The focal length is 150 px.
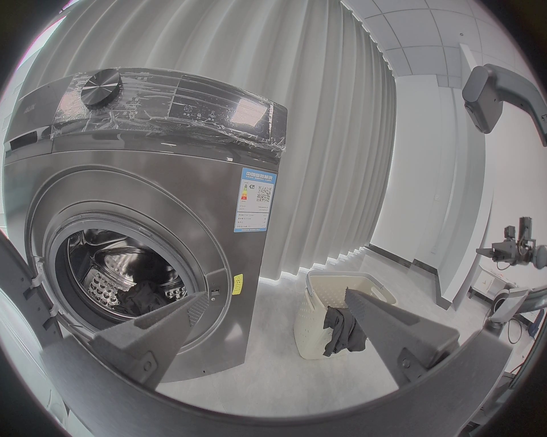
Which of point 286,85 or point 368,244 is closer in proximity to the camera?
point 286,85

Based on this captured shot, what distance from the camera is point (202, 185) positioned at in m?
0.20

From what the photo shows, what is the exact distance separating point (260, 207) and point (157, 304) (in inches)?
18.31

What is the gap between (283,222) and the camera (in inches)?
36.06

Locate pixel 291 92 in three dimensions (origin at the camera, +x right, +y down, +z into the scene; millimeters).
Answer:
(95, -665, 635)

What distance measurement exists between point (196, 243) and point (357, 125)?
1402mm

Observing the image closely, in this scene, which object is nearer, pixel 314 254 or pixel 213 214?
pixel 213 214

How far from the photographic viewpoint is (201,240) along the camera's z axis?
0.23 metres

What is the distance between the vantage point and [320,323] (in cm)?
42.5

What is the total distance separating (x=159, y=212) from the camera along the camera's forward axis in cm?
18.2

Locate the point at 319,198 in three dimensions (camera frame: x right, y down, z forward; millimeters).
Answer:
(354, -149, 1090)

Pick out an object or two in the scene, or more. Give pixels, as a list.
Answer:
- dark garment (143, 299)

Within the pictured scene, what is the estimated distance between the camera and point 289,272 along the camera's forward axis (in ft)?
3.66

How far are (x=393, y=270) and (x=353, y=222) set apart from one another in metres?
0.86

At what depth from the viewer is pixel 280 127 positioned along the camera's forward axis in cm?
22.9

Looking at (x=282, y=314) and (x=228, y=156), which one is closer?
(x=228, y=156)

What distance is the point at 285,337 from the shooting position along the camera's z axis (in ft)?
1.98

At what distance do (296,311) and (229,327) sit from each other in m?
0.59
